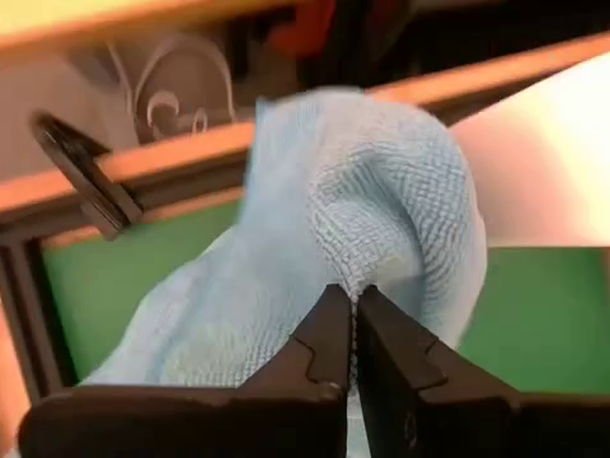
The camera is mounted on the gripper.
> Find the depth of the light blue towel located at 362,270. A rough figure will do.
It's roughly 10 centimeters from the lens.
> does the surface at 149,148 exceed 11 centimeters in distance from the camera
Yes
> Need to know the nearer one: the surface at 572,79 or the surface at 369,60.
The surface at 572,79 is in front.
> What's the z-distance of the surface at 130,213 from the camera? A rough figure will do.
I'd estimate 23 centimeters.
